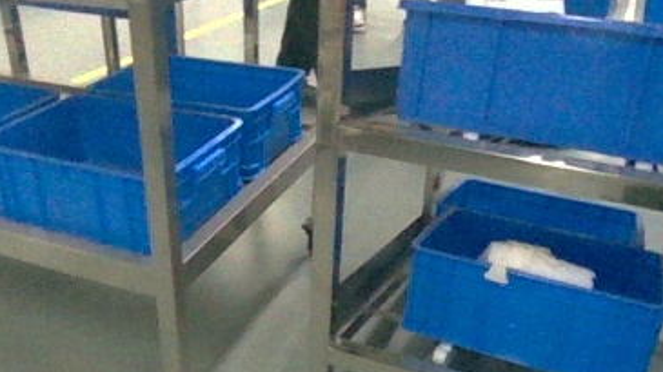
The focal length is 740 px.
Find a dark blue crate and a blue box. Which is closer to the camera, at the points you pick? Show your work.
Dark blue crate: pixel (596, 336), depth ≈ 120.1 cm
Blue box: pixel (640, 91), depth ≈ 95.7 cm
Depths: 95.7 < 120.1
Closer: blue box
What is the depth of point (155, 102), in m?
1.116
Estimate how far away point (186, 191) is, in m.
1.336
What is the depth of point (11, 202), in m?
1.429
